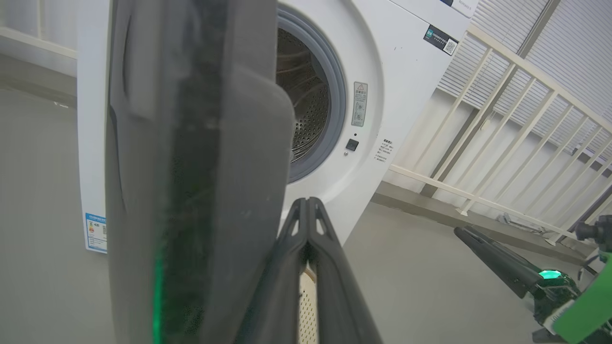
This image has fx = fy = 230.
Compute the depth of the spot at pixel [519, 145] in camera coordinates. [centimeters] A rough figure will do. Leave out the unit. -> 135
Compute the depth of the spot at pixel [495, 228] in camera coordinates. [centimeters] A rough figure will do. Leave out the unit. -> 151
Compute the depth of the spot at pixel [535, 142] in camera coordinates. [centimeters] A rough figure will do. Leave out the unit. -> 137
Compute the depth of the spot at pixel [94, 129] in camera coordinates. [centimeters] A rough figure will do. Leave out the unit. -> 39
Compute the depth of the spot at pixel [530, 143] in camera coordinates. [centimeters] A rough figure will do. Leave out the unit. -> 137
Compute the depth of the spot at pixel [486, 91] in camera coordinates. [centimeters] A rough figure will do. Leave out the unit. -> 125
